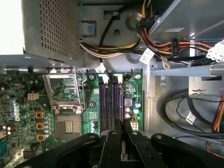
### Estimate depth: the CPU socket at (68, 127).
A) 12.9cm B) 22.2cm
B

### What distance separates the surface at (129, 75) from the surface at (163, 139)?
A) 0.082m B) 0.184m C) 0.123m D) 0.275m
C

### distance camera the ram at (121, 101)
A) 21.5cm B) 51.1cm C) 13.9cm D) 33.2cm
A

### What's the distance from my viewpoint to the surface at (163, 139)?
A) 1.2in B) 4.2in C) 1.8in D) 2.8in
B

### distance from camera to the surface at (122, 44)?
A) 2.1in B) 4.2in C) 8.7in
C

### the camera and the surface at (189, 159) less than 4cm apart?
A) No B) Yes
A

